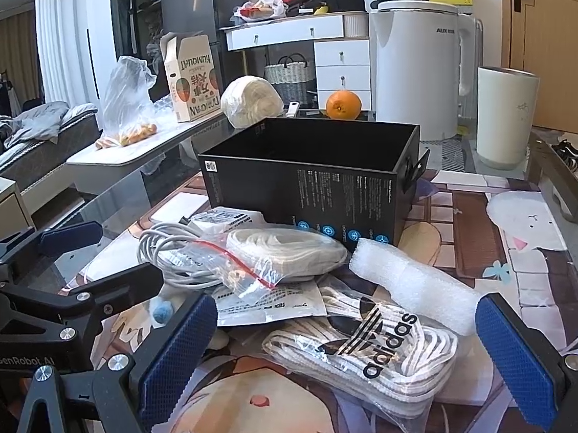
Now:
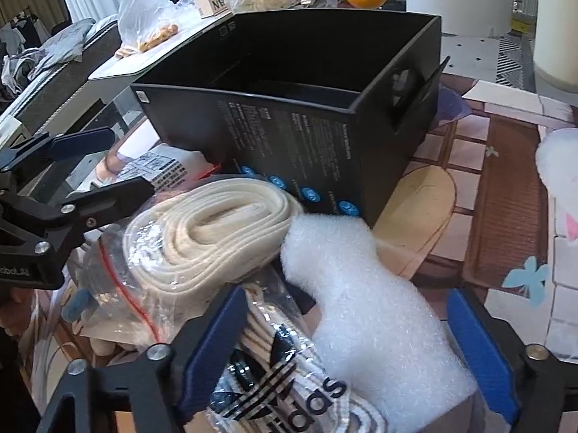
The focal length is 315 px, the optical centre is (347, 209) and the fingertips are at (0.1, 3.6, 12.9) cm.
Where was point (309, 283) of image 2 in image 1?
[377, 272]
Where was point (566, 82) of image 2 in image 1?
[501, 163]
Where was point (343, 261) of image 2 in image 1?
[396, 255]
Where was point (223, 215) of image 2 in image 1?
[301, 242]
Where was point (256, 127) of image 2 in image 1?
[325, 188]
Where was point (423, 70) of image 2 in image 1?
[412, 161]
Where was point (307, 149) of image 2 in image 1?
[361, 200]
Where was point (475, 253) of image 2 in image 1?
[461, 263]
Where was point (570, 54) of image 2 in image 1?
[502, 142]
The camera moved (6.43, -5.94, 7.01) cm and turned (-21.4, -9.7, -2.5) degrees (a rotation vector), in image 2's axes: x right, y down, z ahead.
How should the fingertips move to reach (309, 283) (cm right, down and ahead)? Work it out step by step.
In image 1: (377, 272)
Lens distortion: small
Corrected for the turn = (377, 272) rotated by (21.4, 9.7, 2.5) degrees = (432, 155)
Parallax in y = 155 − 283 = -128 px
Pixels from centre = 155 − 209 = -54 px
Depth = (focal length × move down − pixels from centre × move ahead) ÷ parallax = (315 × (-5.94) − (-54) × 7.01) ÷ (-128) = (-1871.1 − (-378.54)) ÷ (-128) = -1492.56 ÷ (-128) = 11.7 cm
Right of the camera = (x − centre x) × depth ÷ focal length = (309 − 347) × 11.7 ÷ 315 = -1.4 cm
Down from the camera = (y − centre y) × depth ÷ focal length = (283 − 209) × 11.7 ÷ 315 = 2.7 cm
From the fingertips = (right, down, depth) − fingertips = (-1.4, 2.7, 11.7) − (0.1, 3.6, 12.9) = (-1.5, -0.9, -1.2) cm
Between the fingers? maybe
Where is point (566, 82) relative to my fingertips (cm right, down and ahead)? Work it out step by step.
In image 1: (501, 163)
Lens distortion: too large to triangulate
Estimated depth ≈ 22.0 cm
Right of the camera ≈ 20.2 cm
Down from the camera ≈ -11.7 cm
From the fingertips = (right, down, depth) − fingertips = (20.2, -11.7, 22.0) − (0.1, 3.6, 12.9) = (20.1, -15.3, 9.1) cm
Between the fingers? no
